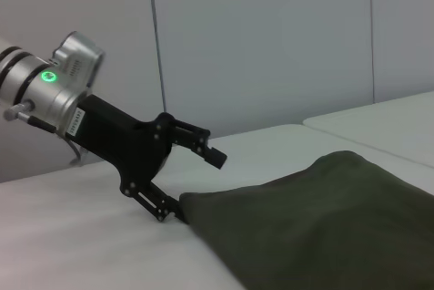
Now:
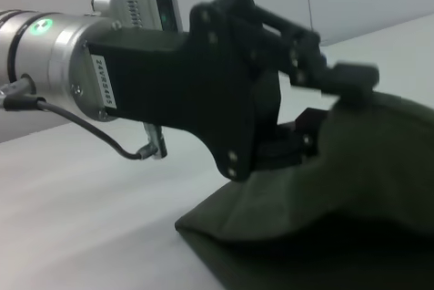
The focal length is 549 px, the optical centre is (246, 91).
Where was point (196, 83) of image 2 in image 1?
moved
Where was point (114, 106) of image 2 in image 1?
moved
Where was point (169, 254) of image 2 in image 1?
out of view
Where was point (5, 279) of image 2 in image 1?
out of view
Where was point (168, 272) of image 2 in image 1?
out of view
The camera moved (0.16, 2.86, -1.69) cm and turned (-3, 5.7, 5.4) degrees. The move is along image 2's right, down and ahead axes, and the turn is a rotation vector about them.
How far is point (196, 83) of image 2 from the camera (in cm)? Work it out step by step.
Same point in image 1: it moved, so can't triangulate
Depth by eye: about 30.2 cm
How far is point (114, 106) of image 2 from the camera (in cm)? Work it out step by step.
Same point in image 1: it moved, so can't triangulate
Depth by eye: about 33.7 cm
